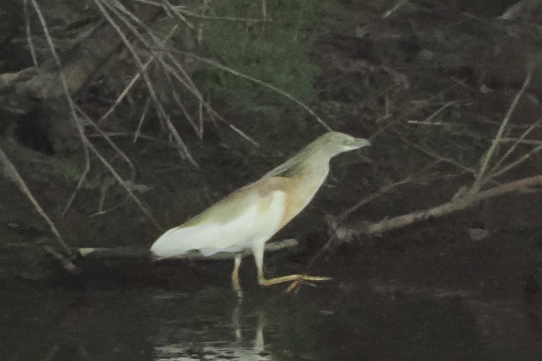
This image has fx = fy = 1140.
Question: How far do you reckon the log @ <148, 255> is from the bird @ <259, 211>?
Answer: approximately 0.21 m

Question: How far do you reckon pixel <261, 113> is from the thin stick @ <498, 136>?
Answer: approximately 0.41 m

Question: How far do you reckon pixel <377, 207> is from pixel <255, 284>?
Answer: approximately 0.26 m

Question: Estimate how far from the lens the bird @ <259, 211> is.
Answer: approximately 1.77 m

